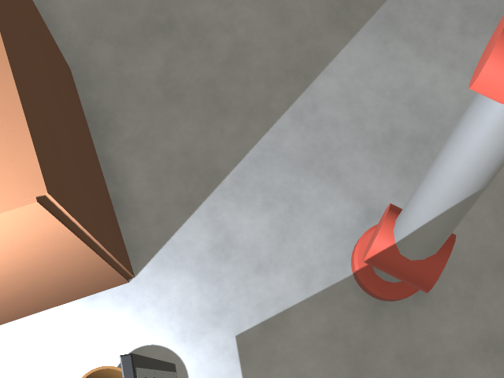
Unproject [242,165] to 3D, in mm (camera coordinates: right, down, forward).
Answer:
(-12, -29, 1094)

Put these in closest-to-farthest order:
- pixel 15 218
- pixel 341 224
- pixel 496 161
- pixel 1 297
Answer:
pixel 15 218, pixel 496 161, pixel 1 297, pixel 341 224

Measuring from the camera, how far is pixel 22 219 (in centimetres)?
61.3

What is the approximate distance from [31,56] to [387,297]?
0.505 metres

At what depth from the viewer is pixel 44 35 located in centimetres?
92.0

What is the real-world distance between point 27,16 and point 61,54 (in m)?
0.230

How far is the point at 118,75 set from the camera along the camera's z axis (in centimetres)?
111.7

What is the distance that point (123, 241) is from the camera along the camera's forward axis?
106.3 cm

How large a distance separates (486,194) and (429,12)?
24.6 centimetres

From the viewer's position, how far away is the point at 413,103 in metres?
1.114

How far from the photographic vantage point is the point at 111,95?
1112mm

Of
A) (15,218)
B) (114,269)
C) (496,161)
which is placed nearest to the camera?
(15,218)

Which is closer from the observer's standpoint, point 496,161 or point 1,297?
point 496,161

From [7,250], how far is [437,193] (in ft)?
1.261

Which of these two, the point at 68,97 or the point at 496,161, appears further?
the point at 68,97

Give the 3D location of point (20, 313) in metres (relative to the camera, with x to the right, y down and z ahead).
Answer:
(-0.264, 0.142, 1.012)

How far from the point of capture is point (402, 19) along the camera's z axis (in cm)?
113.8

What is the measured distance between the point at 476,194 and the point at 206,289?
0.384 m

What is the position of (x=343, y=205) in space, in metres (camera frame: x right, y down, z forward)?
(0.112, 0.021, 1.085)

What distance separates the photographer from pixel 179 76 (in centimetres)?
111.8

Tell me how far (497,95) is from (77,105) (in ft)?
1.765

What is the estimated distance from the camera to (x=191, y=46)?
112.6 centimetres
